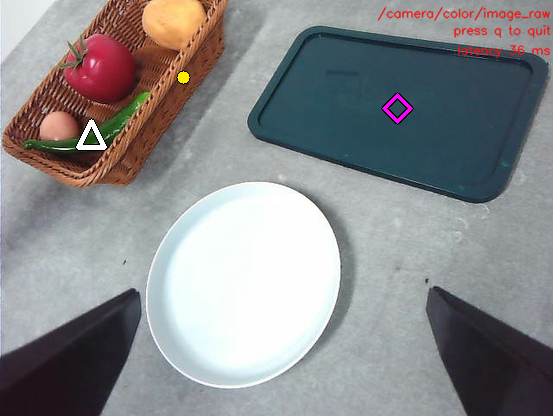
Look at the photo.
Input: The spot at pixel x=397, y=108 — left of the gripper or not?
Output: No.
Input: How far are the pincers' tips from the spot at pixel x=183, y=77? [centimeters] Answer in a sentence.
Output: The gap between the jaw tips and the spot at pixel x=183, y=77 is about 40 cm.
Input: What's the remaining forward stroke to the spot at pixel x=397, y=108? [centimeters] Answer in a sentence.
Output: Moving straight along its axis, the tool tip reaches the level of the spot at pixel x=397, y=108 after 30 cm.
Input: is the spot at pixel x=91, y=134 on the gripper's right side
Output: No.
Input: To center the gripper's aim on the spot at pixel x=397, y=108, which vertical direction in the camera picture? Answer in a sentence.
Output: To point straight at the spot at pixel x=397, y=108, the robot's hand shifts in its camera picture up.
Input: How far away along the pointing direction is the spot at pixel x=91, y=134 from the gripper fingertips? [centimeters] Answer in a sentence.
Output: Measured along the approach axis, the fingertips are short of the spot at pixel x=91, y=134 by 35 cm.
